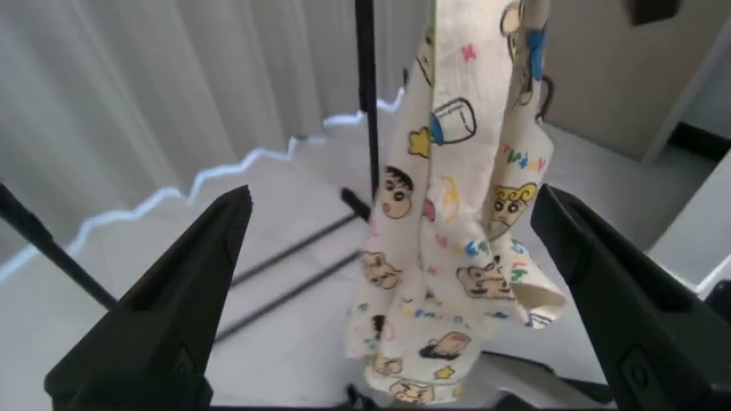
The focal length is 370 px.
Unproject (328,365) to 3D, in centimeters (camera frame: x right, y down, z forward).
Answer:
(-8.8, 39.9, 93.5)

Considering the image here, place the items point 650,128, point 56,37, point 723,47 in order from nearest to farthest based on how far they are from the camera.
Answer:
1. point 56,37
2. point 723,47
3. point 650,128

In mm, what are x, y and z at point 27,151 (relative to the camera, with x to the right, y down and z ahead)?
(-947, -162, 1033)

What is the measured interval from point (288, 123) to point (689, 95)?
1.412 m

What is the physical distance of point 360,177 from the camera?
1431 millimetres

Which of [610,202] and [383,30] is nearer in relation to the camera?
[610,202]

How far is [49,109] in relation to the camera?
100.4 centimetres

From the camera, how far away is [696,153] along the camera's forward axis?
55.30 inches

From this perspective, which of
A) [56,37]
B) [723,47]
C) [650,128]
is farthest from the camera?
[650,128]

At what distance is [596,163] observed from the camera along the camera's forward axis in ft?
4.651

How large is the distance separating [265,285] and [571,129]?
1.371 m

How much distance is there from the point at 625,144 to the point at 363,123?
1.053 meters

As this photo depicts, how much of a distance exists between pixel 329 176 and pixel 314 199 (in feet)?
0.441

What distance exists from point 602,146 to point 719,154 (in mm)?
373

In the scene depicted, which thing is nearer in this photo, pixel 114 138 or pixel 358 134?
pixel 114 138

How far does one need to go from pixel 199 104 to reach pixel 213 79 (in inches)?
3.84

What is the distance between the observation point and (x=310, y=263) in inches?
45.46

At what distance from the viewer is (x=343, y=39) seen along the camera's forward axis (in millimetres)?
1435

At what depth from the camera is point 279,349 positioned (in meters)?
0.964

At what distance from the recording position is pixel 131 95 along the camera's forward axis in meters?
1.100

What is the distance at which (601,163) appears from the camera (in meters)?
1.415

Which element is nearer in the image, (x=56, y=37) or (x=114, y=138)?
(x=56, y=37)

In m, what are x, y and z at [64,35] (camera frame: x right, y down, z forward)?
(-0.770, -0.445, 0.942)
